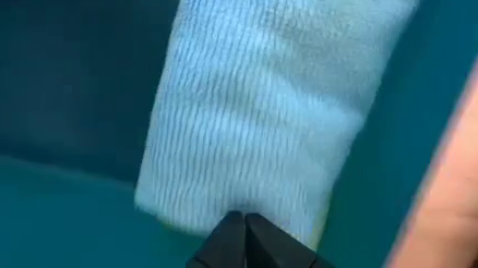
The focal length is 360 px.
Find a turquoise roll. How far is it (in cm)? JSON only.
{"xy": [231, 194], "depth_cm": 11.5}
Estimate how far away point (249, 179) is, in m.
0.115
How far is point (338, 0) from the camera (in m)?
0.113
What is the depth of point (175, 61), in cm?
11.3
